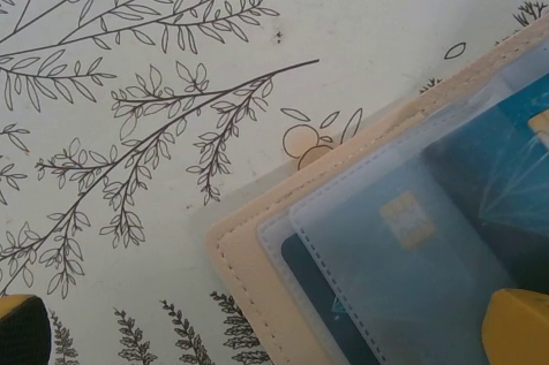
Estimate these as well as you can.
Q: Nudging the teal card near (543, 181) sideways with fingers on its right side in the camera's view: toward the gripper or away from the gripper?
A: toward the gripper
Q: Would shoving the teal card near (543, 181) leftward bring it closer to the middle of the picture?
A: yes
